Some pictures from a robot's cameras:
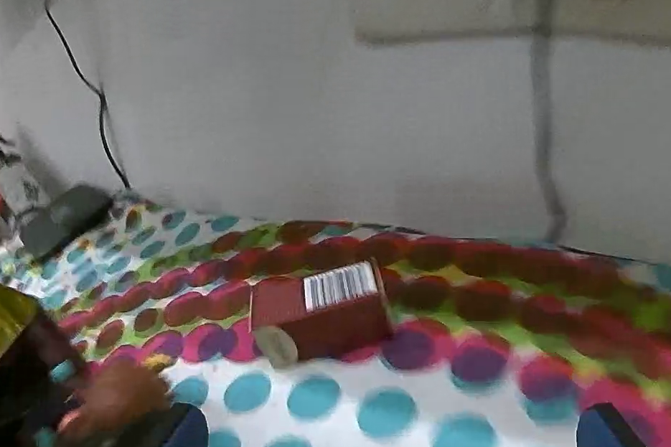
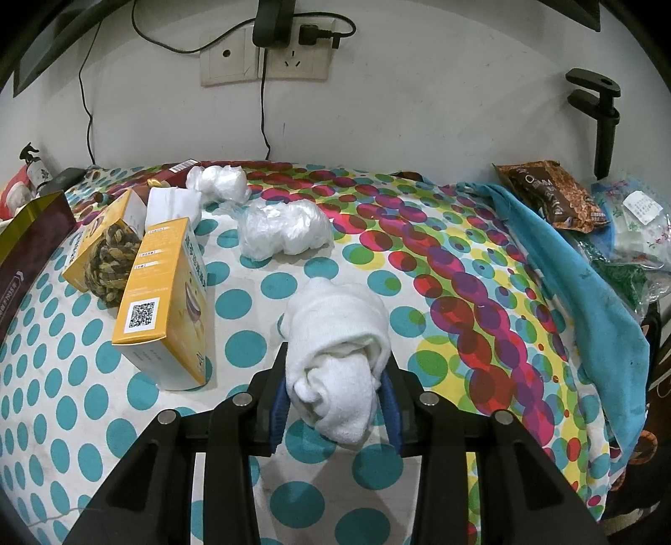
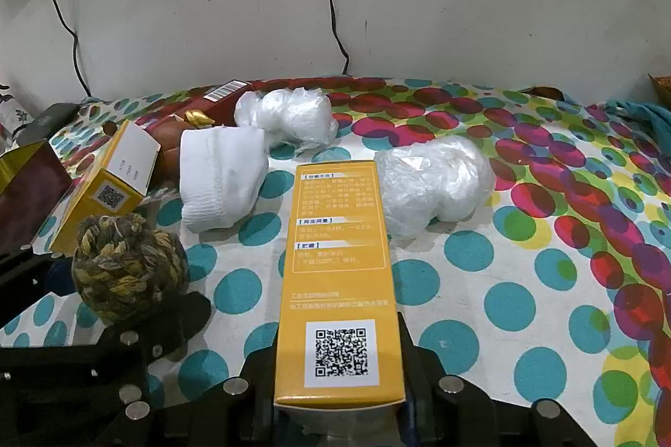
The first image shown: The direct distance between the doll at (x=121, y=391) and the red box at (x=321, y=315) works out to 95 millimeters.
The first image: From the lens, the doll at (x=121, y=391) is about 156 millimeters away.
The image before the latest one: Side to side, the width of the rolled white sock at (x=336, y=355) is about 37 millimeters.
